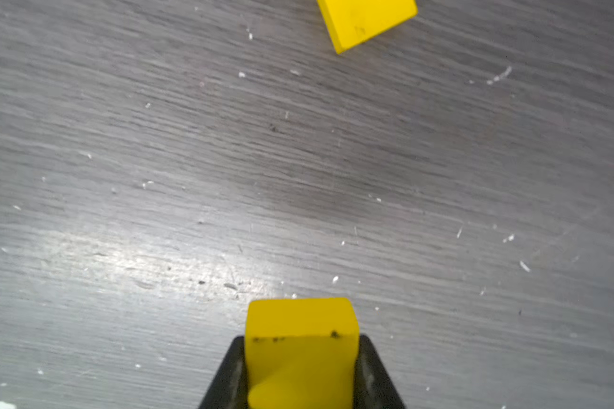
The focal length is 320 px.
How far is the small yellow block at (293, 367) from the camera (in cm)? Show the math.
True size ≈ 2.7 cm
Opposite edges: (246, 368), (354, 366)
Size in pixels = √((354 − 246)² + (368 − 366)²) = 108 px
Depth = focal length × true size / size in pixels = 320 × 2.7 / 108 = 8.0 cm
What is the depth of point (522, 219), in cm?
14.9
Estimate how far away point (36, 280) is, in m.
0.142
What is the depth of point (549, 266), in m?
0.155
